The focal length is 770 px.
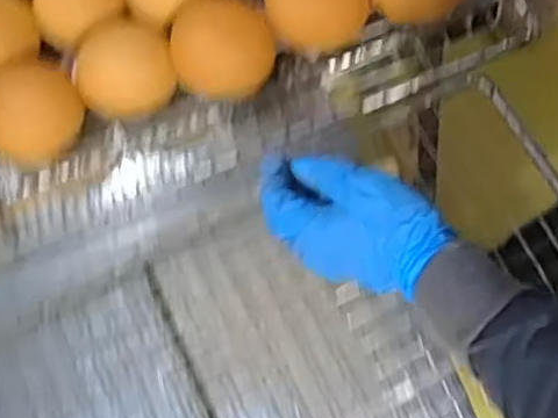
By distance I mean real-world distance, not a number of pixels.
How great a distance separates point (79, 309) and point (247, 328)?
13.4 centimetres

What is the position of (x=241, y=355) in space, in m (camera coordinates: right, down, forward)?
(-0.025, 0.101, 0.548)

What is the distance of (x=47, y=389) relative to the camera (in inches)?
23.22

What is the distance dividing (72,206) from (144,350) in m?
0.13

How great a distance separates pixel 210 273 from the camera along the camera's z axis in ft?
1.86

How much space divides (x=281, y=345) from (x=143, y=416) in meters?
0.11

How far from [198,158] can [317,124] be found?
0.10 meters

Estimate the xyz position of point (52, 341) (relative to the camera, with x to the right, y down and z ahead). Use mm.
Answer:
(-165, 97, 596)

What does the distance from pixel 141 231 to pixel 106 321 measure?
7.0 cm

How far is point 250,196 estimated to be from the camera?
59.2 centimetres

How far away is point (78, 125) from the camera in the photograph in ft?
2.00

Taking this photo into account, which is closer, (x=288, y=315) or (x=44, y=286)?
(x=288, y=315)

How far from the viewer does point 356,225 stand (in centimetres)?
45.9

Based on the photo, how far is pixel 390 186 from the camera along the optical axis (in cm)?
46.4

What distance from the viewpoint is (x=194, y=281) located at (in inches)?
22.36

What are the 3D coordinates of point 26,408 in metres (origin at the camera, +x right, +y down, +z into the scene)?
(-0.181, 0.143, 0.589)

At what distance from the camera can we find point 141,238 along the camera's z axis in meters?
0.60

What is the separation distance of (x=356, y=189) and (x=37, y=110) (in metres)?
0.27

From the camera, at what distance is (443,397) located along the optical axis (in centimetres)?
51.6
